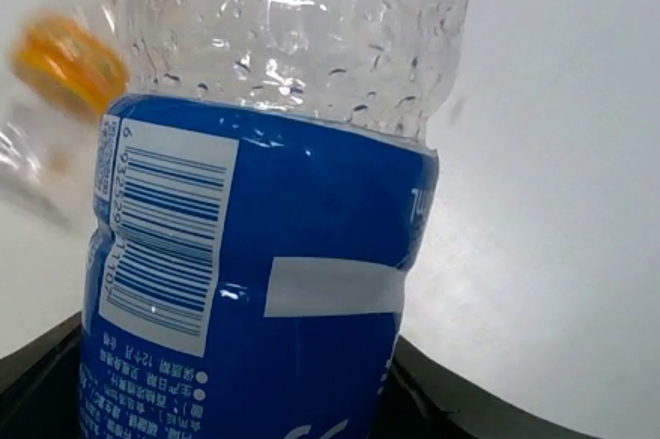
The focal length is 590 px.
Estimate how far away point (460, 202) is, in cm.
30.9
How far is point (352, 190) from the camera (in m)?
0.08
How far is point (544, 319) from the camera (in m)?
0.30
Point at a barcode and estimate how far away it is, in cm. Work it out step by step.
Pixel: (172, 173)
Edge pixels: (147, 340), (179, 129)
Size in pixels = √((179 − 147)² + (340 − 129)²) = 213 px
Actual size ≈ 3.2 cm
Depth = focal length × actual size ÷ size in pixels = 590 × 3.2 ÷ 213 = 8.9 cm
